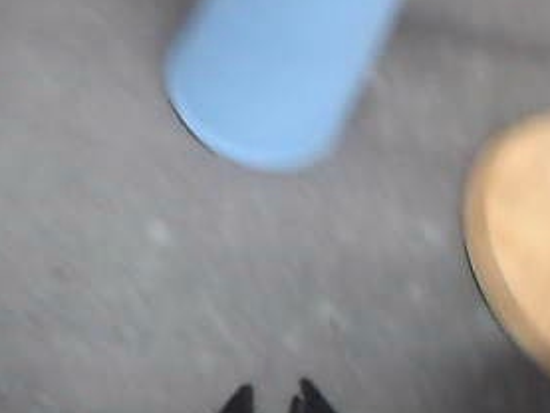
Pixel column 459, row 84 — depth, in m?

0.46 m.

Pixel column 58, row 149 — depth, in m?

0.37 m.

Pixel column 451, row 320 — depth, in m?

0.39 m.

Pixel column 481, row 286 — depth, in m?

0.40 m.

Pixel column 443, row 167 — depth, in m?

0.43 m.

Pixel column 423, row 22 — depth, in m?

0.48 m.

